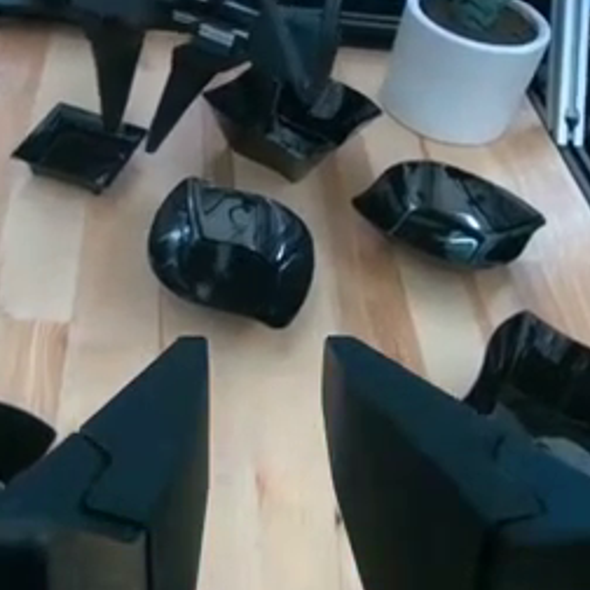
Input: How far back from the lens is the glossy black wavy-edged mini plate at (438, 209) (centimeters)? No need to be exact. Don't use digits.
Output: Forty-four centimetres.
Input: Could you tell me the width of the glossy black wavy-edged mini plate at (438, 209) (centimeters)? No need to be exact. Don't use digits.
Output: Nine centimetres.
